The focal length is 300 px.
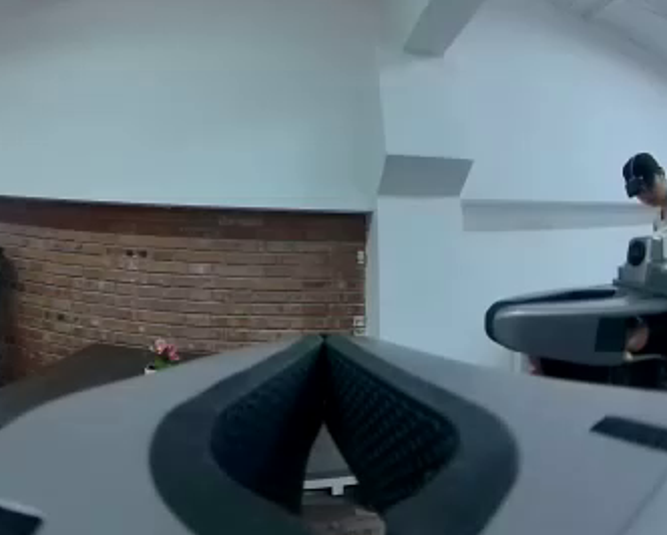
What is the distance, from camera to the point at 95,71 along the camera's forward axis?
1.043 metres

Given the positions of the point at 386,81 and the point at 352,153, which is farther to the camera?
the point at 352,153

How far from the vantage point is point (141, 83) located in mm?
1100

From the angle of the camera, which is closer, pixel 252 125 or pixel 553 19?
pixel 252 125

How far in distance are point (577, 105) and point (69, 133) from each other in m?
3.034

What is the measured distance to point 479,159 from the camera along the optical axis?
1.384 metres

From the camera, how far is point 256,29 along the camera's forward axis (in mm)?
1181

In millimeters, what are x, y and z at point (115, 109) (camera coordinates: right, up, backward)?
(-1041, 692, -1087)

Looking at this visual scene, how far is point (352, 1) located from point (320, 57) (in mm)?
476

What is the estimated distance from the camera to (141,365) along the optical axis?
3.666ft

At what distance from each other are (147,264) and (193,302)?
28.6cm

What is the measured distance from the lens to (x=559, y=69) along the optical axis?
151.5cm

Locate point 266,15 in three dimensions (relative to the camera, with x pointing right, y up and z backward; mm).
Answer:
(-348, 1290, -1183)

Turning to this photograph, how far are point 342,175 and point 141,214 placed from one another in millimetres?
981

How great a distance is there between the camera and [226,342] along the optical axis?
54.55 inches

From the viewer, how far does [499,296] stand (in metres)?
1.604

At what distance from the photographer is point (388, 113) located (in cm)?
110.3

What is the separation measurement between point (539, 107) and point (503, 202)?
719 mm

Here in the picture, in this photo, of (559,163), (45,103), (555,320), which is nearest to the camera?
(555,320)

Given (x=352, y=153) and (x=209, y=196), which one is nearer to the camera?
(x=209, y=196)

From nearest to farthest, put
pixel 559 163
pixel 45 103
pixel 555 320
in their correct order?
pixel 555 320
pixel 45 103
pixel 559 163

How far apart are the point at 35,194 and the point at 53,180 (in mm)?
126

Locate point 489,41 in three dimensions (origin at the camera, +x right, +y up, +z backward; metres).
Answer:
(1.001, 1.324, -1.404)
